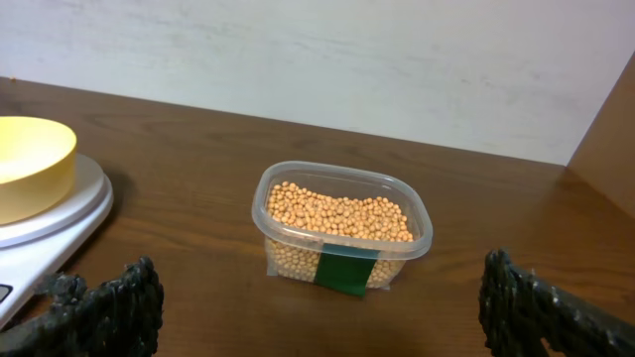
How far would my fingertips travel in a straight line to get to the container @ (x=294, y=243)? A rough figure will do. The container @ (x=294, y=243) is 16 cm away.
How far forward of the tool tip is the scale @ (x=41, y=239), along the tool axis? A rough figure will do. Still 15 cm.
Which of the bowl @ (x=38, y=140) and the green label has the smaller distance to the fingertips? It's the green label that's closer.
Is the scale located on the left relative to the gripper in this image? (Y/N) Y.
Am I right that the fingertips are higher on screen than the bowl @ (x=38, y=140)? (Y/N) N.
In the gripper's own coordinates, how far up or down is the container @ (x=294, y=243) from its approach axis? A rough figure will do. It's 8 cm down.
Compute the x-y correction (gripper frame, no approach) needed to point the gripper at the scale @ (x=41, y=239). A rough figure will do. It's 23 cm left and 9 cm down in the gripper's frame.
